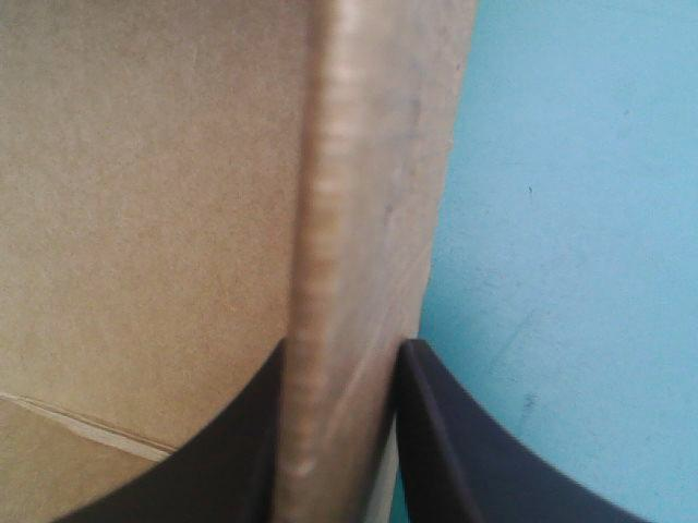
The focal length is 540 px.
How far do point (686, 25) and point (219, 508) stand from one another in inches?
18.35

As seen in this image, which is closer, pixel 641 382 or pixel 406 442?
pixel 406 442

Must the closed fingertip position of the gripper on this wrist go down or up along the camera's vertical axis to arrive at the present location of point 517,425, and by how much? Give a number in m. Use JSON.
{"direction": "down", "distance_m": 0.087}

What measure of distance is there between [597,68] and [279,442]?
1.341ft

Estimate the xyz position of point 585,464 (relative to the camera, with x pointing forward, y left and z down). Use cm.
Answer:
(32.8, -14.3, 13.8)

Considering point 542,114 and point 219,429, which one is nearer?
point 219,429

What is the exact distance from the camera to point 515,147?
1.305 feet

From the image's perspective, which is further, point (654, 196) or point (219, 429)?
point (654, 196)

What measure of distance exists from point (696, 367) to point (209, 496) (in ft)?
1.167

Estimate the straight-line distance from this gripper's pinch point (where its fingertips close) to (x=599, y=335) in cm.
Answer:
27.9

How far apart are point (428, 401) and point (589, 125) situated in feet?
1.169

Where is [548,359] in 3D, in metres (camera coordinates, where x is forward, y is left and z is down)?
(0.351, -0.130, 0.080)

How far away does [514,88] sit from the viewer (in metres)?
0.412

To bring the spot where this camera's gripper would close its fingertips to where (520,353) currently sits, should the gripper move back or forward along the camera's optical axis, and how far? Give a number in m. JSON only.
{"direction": "forward", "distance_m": 0.233}

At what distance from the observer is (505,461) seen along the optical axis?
0.244 ft

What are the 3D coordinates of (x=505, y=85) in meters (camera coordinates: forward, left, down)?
(0.415, -0.121, -0.116)

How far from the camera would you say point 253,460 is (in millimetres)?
73

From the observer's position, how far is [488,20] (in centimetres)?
43.5

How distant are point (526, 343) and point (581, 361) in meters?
0.034

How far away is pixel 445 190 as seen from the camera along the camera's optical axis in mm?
399

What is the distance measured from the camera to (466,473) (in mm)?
71

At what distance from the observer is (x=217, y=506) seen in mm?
61

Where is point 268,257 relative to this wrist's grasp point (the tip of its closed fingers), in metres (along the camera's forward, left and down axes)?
(0.032, 0.024, -0.026)

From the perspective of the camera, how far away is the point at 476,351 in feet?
1.186
